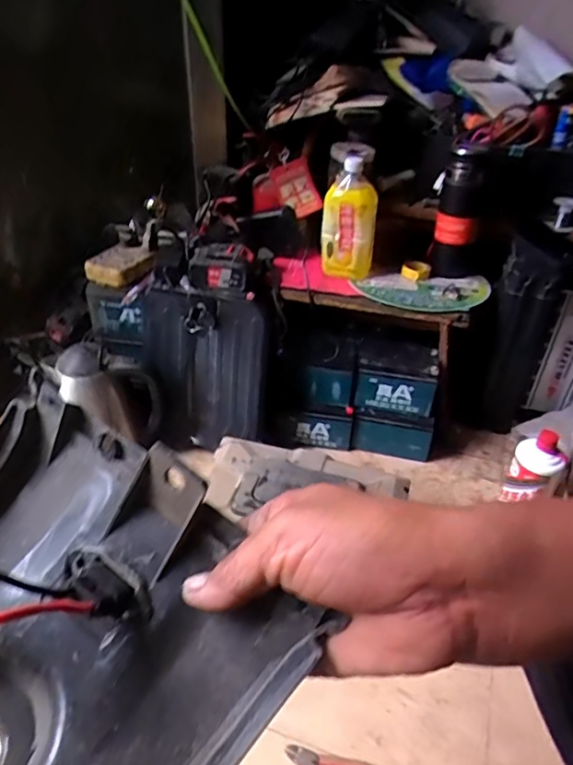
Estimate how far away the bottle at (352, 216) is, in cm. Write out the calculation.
Edge pixels: (356, 152), (342, 278)
Physical size ~ 23.9 cm
Apparent size = sqrt((356 - 342)**2 + (278 - 152)**2) = 127 px
Focal length ~ 560 px
Distance from the camera = focal length * physical size / apparent size = 560 * 23.9 / 127 = 105.4 cm
